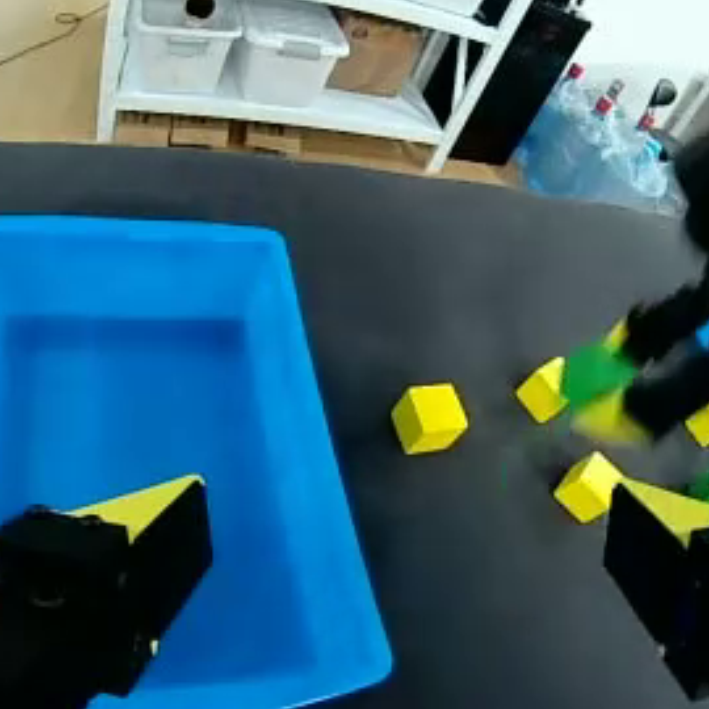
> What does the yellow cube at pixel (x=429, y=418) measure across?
0.038 metres
